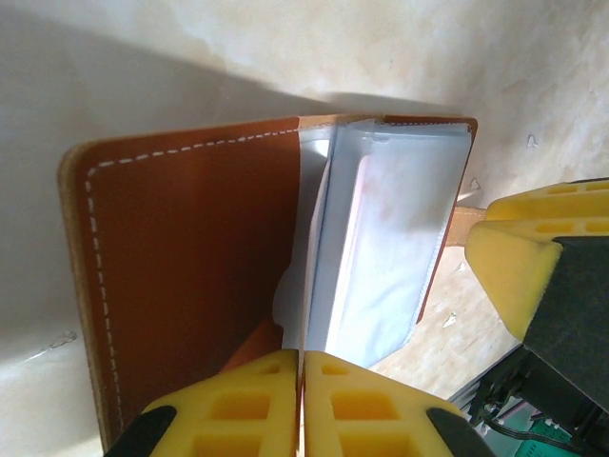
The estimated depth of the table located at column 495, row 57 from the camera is 15.1 centimeters.
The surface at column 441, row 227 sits 14.6 centimeters from the camera.
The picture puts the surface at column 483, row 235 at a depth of 13.1 centimeters.
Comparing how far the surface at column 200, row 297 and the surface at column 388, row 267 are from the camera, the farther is the surface at column 388, row 267.
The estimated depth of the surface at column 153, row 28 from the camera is 7.5 centimeters.
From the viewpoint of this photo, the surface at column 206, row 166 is 8.3 centimeters away.
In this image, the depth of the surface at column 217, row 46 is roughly 8.4 centimeters.
